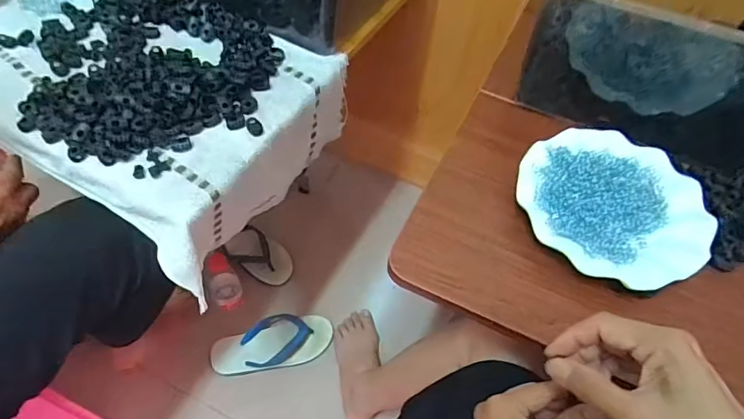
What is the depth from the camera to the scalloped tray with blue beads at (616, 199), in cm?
46.2
